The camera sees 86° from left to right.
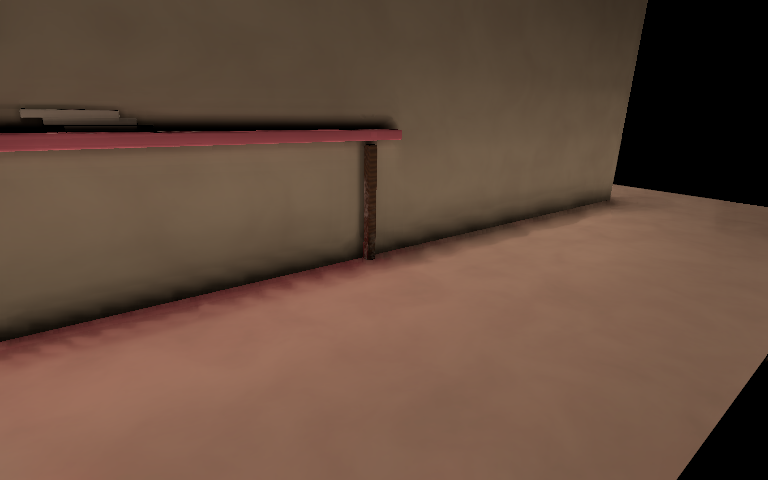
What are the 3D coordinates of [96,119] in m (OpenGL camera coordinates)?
(-0.954, 0.400, -1.374)

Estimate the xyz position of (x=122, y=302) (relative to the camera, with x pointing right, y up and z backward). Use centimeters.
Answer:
(-99.2, -23.7, -157.1)

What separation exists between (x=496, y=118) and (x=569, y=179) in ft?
3.721

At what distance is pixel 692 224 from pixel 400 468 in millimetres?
3216

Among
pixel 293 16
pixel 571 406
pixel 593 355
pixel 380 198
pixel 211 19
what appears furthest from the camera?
pixel 380 198

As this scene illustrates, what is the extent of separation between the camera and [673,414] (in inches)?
44.07

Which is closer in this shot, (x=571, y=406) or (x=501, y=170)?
(x=571, y=406)

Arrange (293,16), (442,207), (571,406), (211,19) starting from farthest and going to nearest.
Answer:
(442,207) → (293,16) → (211,19) → (571,406)

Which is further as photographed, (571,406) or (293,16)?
(293,16)

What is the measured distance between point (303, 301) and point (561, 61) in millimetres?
2490

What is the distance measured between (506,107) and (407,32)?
0.926 meters

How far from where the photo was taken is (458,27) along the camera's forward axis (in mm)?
2251

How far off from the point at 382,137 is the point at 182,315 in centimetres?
119.0

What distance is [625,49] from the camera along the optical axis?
11.204 ft

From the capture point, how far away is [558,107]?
303.0 centimetres

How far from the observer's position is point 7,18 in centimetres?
119.7

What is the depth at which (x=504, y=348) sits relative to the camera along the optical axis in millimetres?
1411

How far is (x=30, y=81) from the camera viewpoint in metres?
1.260

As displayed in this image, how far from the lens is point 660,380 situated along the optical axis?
1.262 m

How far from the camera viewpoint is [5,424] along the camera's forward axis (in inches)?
40.36

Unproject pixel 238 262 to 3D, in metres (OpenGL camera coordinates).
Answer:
(-0.638, -0.099, -1.815)

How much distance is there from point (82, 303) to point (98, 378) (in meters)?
0.421

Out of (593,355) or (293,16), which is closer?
(593,355)
